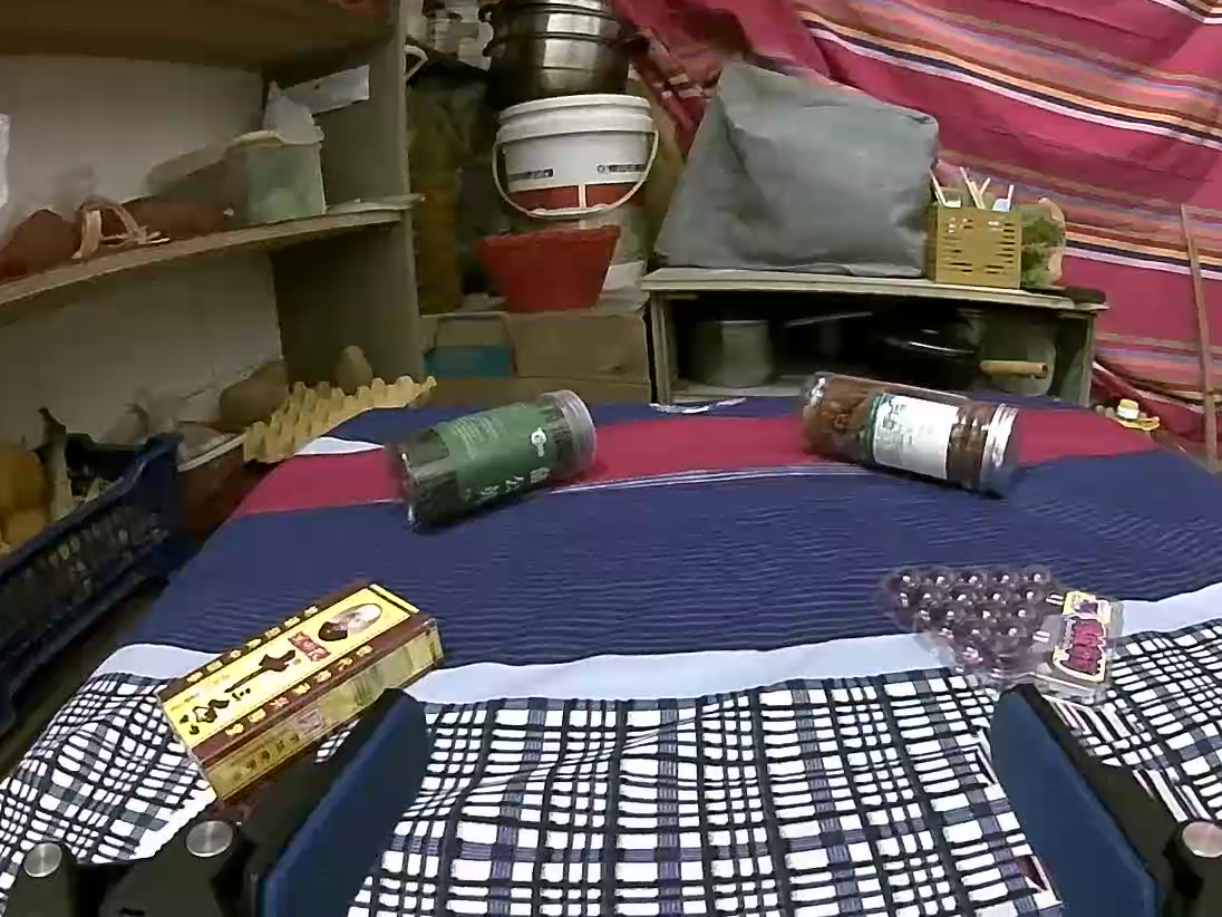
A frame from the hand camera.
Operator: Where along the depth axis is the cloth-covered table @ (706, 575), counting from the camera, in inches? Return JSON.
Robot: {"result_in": 13.4}
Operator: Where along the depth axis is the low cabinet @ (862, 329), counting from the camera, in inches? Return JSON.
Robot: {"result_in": 46.8}
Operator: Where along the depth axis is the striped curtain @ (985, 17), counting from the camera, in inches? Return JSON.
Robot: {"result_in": 43.6}
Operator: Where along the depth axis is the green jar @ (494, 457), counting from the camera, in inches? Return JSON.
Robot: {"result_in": 15.9}
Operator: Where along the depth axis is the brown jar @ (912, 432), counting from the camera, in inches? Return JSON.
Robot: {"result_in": 16.6}
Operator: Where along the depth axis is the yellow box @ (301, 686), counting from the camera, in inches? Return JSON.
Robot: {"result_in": 8.9}
